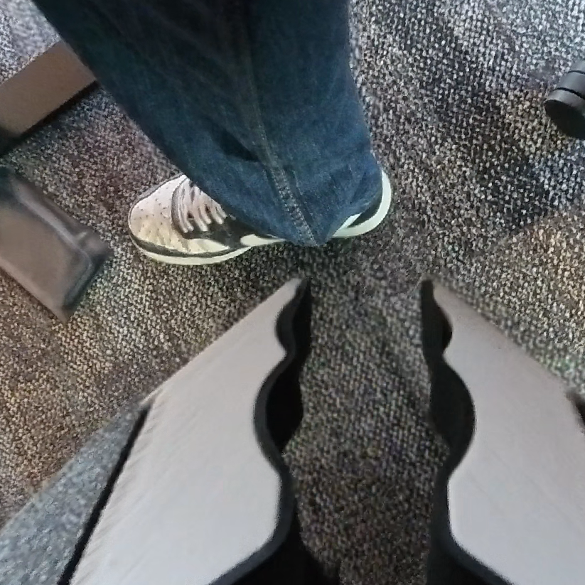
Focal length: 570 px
Hey, which is nearer the camera, the point at (x=62, y=154) or the point at (x=348, y=137)?
the point at (x=348, y=137)

What is the depth value of the point at (x=385, y=524)?
581 millimetres

Find the depth of the point at (x=473, y=276).
577 millimetres

Hey, which is nearer the camera, the point at (x=387, y=143) or the point at (x=95, y=210)?
the point at (x=387, y=143)

Between the point at (x=62, y=154) and the point at (x=473, y=276), how far is it?
535 millimetres

What depth does the camera see the point at (x=31, y=28) at?
822 millimetres

need distance the point at (x=31, y=28) to the point at (x=95, y=210)
258 millimetres

